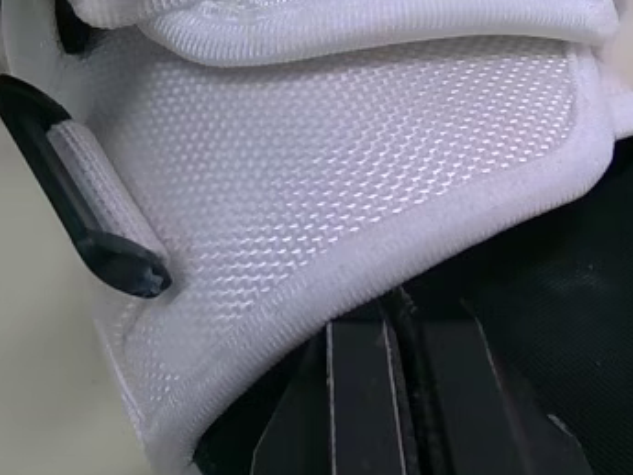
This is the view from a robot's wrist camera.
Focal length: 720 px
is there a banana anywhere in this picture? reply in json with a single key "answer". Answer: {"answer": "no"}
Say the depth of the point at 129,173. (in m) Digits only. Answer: 0.102
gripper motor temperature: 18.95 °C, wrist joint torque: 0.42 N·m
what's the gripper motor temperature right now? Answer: the gripper motor is at 18.95 °c.
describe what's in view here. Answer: a white woven mesh item with thick, ribbed fabric edging fills most of the view, with a black plastic loop attached on the left. black gripper fingers reach in from the bottom, with a dark textured surface on the right and a plain pale area on the left.
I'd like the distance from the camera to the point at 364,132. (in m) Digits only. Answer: 0.095
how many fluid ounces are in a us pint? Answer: there are 16 us fluid ounces in a us pint.
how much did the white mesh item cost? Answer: i can't tell what it cost from a photo.
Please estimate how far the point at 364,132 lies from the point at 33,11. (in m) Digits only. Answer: 0.068
